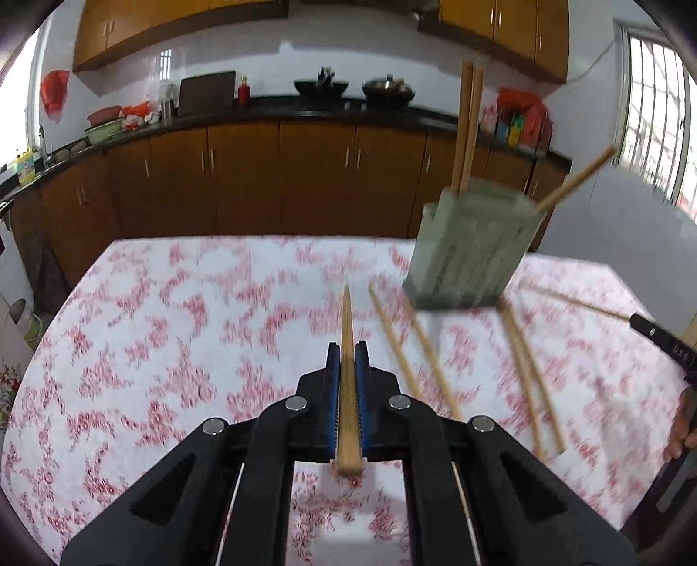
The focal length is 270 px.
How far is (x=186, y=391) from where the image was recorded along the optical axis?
189 millimetres

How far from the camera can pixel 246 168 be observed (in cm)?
122.4

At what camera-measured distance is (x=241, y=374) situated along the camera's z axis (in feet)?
0.699

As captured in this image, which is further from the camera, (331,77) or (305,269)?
(331,77)

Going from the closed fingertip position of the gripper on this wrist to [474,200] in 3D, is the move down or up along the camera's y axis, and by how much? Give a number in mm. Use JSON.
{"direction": "up", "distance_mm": 108}

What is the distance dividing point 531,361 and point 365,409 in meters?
0.270

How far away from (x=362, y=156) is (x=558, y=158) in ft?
4.999

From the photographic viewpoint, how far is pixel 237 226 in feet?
4.695

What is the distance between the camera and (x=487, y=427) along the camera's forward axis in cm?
6.4

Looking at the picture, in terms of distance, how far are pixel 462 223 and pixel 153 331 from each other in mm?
331

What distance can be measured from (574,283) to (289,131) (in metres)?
1.282

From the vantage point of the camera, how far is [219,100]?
4.364 feet

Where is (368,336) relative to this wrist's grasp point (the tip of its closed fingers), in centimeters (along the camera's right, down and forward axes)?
(2.1, 1.9, 13.5)

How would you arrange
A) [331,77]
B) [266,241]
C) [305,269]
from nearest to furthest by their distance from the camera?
[305,269] → [266,241] → [331,77]

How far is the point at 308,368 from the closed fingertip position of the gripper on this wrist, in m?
0.112

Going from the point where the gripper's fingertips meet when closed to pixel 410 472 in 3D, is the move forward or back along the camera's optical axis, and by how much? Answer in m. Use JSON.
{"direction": "back", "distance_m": 0.077}

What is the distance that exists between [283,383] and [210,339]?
0.089 m

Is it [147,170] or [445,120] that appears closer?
[147,170]

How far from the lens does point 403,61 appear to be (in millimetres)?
1334

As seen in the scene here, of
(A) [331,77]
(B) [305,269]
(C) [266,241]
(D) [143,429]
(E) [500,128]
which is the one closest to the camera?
(D) [143,429]

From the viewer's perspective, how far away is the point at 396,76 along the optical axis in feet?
4.624

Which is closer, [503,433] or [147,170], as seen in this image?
[503,433]

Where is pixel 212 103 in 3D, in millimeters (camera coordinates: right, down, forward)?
(-903, -1200, 1329)

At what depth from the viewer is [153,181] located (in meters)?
1.153

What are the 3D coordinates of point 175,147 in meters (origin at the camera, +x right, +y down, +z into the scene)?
(-0.903, -0.714, 1.067)

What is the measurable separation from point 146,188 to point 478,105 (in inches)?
66.16

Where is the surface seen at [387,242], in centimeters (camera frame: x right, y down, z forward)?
(6.2, -6.2, 40.8)
